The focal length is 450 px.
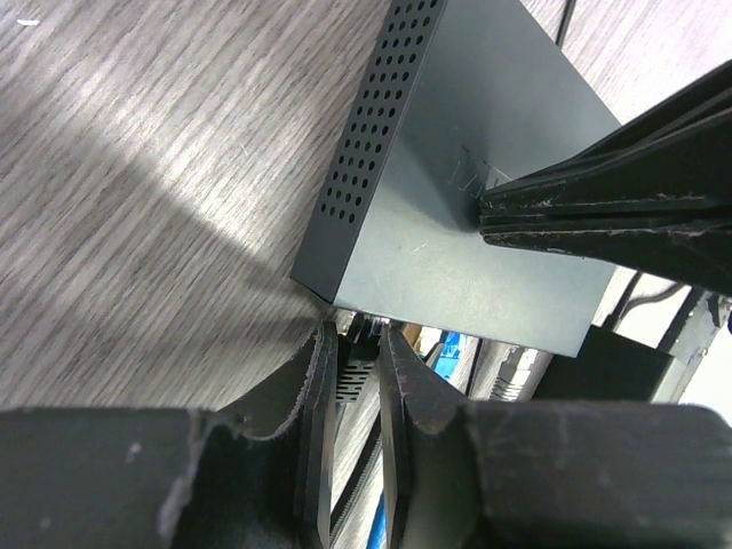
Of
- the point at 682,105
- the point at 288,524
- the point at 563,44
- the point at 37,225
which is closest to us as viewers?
the point at 288,524

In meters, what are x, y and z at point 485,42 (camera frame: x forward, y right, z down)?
(0.124, 0.033, -0.065)

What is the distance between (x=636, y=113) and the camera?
0.788 ft

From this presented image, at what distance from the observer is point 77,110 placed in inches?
3.67

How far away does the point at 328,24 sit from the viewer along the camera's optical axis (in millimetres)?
120

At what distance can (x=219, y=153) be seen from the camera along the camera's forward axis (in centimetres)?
11.4

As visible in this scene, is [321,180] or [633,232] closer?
[633,232]

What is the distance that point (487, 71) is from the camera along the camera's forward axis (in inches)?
5.02

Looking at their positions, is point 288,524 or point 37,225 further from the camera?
point 37,225

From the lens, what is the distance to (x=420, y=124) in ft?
0.39

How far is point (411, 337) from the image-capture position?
0.534ft

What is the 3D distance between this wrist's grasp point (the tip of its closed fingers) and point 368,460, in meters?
0.06

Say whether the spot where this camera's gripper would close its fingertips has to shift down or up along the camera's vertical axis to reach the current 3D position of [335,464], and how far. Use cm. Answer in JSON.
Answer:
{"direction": "down", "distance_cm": 5.7}

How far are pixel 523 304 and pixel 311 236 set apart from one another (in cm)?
9.3

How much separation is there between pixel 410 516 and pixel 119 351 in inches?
3.40

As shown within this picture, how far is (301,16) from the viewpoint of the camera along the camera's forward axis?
0.12m

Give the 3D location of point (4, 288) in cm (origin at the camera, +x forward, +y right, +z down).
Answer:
(9.5, -7.8, 0.3)

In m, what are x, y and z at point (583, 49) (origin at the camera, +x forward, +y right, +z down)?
(0.194, 0.095, -0.099)

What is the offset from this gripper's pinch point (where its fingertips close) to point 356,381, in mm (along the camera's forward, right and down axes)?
(-3, 0, 16)

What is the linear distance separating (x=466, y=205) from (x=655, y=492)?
11.5cm

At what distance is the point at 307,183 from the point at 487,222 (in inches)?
2.19

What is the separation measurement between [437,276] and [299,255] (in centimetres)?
4.3

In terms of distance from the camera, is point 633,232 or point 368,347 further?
point 368,347

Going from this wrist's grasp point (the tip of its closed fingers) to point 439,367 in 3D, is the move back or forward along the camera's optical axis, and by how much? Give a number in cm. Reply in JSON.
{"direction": "forward", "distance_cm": 2.1}

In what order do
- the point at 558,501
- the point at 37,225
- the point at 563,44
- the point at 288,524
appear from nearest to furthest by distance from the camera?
the point at 558,501
the point at 288,524
the point at 37,225
the point at 563,44

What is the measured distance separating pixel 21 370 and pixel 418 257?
10.3 centimetres

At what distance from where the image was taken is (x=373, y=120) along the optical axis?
123 millimetres
